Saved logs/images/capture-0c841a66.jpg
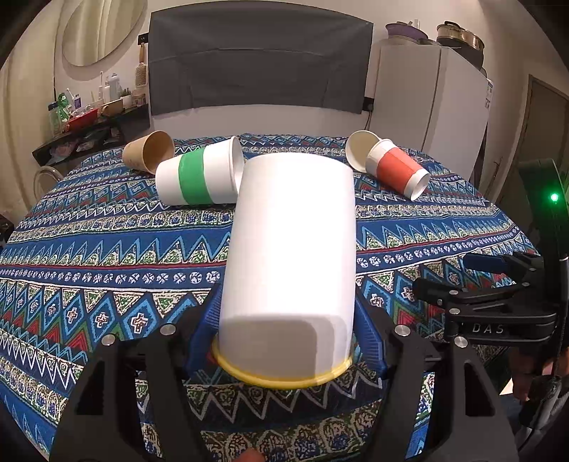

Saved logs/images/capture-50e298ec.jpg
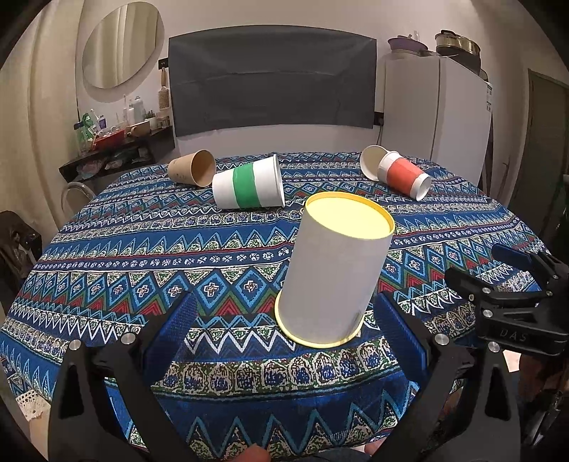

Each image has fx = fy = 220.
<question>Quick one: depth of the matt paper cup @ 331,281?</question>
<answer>Around 4.4 in.</answer>
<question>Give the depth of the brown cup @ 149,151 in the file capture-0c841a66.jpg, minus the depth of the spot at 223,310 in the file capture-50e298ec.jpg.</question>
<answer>5.0 in.</answer>
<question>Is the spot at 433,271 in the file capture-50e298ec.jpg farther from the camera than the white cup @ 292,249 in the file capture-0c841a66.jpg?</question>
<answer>Yes.</answer>
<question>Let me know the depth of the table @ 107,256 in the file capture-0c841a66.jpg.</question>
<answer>Around 6.4 in.</answer>
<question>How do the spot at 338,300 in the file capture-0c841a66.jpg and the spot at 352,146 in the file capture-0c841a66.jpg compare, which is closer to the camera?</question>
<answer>The spot at 338,300 in the file capture-0c841a66.jpg.</answer>
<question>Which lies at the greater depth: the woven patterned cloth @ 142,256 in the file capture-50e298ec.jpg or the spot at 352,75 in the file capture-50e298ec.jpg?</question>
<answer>The spot at 352,75 in the file capture-50e298ec.jpg.</answer>
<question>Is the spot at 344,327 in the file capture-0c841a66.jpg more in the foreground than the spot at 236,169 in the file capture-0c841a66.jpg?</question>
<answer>Yes.</answer>
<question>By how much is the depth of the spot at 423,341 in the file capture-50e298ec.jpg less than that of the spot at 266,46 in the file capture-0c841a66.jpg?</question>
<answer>28.1 in.</answer>
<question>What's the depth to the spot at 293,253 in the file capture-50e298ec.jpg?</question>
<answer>Around 5.2 in.</answer>
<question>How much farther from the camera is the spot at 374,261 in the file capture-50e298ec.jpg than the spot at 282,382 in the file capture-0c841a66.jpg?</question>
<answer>1.4 in.</answer>
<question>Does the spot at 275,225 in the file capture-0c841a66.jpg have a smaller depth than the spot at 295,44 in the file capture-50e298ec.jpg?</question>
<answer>Yes.</answer>
